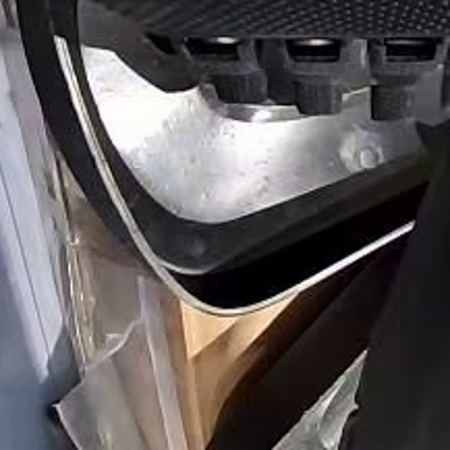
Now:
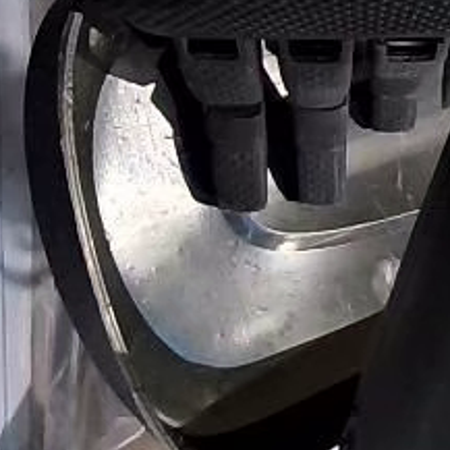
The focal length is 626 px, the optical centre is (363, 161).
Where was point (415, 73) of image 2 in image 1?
on the gripper
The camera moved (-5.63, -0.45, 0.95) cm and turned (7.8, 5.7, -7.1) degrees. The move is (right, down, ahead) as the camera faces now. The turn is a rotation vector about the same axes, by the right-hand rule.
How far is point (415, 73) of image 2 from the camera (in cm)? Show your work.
Same point in image 1: it moves with the camera, so can't triangulate
Estimated depth ~ 14.9 cm
